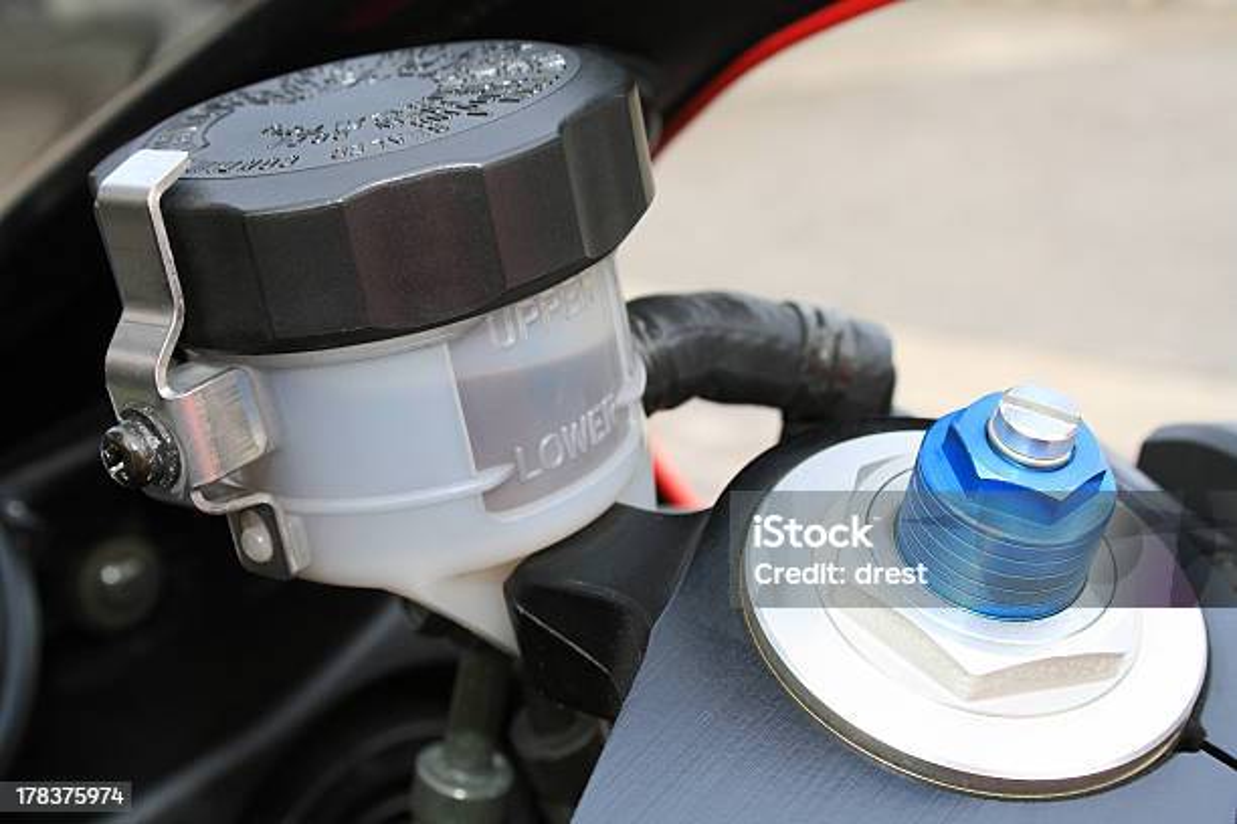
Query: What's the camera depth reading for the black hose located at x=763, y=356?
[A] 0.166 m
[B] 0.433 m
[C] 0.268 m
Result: [C] 0.268 m
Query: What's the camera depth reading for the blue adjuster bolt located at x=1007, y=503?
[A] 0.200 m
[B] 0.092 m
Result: [A] 0.200 m
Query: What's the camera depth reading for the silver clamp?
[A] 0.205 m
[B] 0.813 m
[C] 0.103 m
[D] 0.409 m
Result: [A] 0.205 m
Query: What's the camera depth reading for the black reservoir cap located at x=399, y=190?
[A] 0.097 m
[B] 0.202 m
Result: [B] 0.202 m
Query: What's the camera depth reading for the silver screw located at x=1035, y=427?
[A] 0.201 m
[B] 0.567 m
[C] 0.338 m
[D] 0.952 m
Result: [A] 0.201 m
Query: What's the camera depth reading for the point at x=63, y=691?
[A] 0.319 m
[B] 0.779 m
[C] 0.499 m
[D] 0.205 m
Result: [A] 0.319 m
